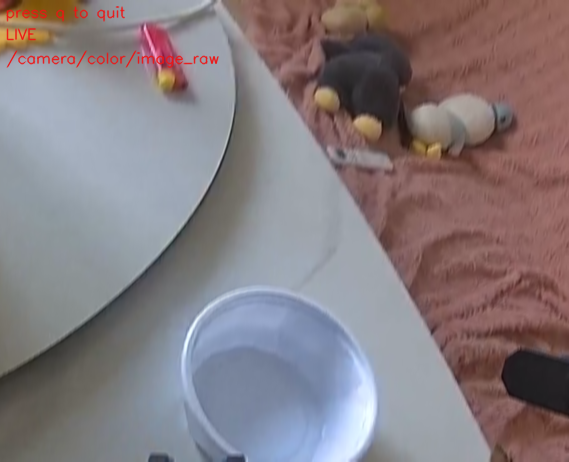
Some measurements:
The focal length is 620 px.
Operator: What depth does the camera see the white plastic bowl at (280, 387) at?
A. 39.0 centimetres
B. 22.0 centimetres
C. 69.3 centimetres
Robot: A. 39.0 centimetres
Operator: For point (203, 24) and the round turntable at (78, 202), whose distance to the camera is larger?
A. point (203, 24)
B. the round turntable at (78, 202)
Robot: A. point (203, 24)
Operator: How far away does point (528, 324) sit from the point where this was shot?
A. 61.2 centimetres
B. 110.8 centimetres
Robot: B. 110.8 centimetres
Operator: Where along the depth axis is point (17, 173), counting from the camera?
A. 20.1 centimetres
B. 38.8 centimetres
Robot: B. 38.8 centimetres
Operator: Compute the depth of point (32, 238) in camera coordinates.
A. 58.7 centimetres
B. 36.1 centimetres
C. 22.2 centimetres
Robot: B. 36.1 centimetres
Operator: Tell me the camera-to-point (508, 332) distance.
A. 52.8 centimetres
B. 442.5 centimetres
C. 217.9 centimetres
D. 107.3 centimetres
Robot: D. 107.3 centimetres
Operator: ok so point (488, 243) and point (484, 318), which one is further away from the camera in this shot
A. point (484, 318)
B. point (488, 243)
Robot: B. point (488, 243)
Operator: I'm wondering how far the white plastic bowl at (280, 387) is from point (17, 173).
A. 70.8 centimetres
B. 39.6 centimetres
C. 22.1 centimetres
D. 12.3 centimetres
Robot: C. 22.1 centimetres
